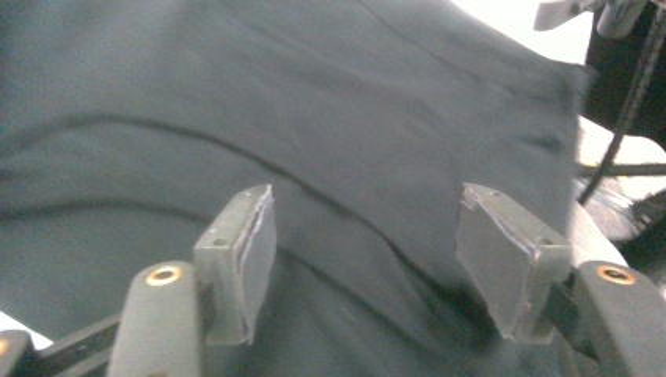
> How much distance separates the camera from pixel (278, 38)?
roughly 24.5 centimetres
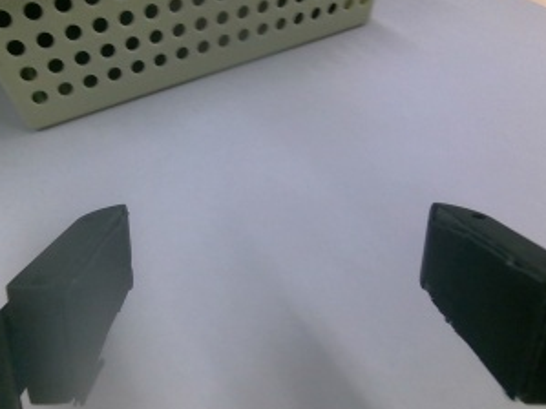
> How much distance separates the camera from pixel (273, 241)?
roughly 18.6 centimetres
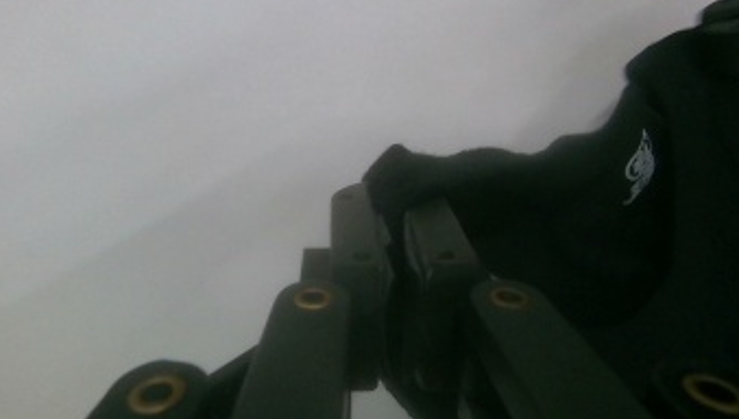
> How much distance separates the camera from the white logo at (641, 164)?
roughly 20.6 centimetres
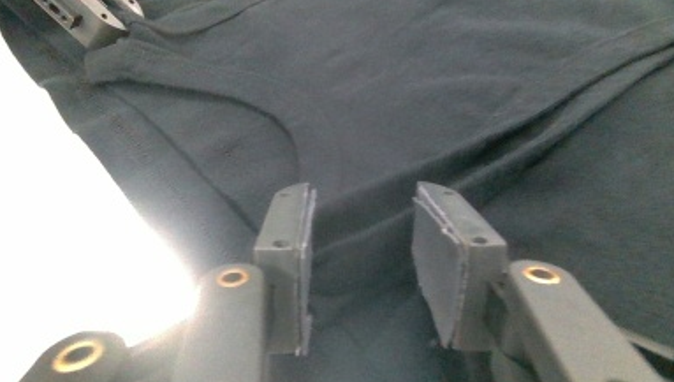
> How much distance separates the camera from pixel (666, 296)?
roughly 9.6 centimetres
